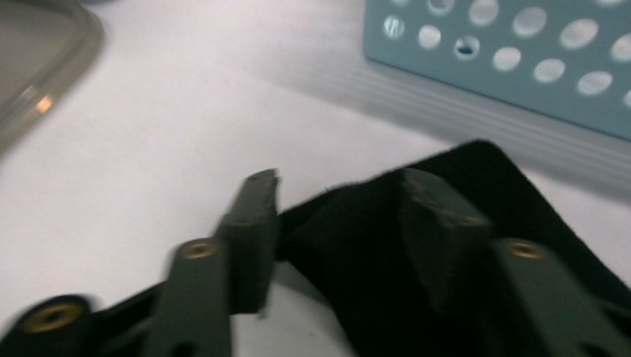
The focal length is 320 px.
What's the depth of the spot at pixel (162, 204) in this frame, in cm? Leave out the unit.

11.9

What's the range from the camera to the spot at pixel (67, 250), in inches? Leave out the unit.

4.4

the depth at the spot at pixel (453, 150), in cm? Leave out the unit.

11.5

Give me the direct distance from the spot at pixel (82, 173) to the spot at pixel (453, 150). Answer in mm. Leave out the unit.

141

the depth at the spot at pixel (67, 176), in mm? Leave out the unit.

126

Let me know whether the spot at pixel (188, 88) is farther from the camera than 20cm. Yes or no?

No

